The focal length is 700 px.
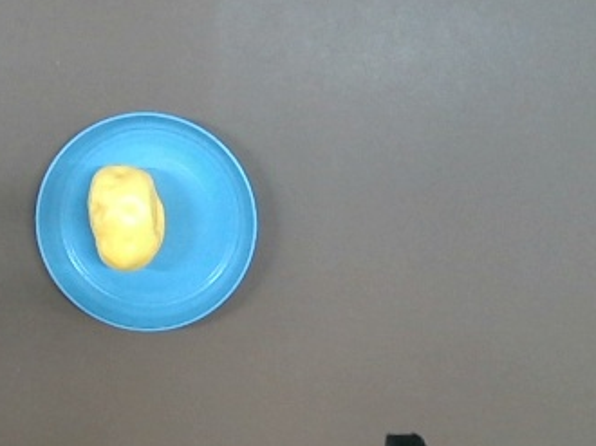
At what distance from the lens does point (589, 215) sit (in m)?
0.667

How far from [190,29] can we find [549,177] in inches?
13.85

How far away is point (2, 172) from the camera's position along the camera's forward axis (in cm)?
62.2

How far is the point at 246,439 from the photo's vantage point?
684 mm

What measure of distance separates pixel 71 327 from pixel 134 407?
0.099 metres

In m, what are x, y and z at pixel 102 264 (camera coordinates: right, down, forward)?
(-0.181, 0.038, 0.632)

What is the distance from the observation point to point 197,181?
2.064 feet

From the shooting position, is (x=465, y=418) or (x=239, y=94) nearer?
(x=239, y=94)

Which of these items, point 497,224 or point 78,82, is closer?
point 78,82

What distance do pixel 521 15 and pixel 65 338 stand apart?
51.2 centimetres

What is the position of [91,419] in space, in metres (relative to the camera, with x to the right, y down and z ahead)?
(-0.202, 0.192, 0.670)

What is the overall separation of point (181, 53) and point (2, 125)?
0.583 ft

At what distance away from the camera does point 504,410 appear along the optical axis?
2.283 ft

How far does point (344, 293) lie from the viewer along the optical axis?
66.5cm

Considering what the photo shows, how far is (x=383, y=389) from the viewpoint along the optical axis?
68.4 centimetres

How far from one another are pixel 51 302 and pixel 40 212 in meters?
0.092

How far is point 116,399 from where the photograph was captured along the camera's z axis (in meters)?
0.668

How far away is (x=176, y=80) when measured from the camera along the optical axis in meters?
0.619

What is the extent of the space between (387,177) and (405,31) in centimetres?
13.1

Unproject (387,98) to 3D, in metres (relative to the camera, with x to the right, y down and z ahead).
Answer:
(0.079, -0.112, 0.636)

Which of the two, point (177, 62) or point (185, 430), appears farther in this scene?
point (185, 430)
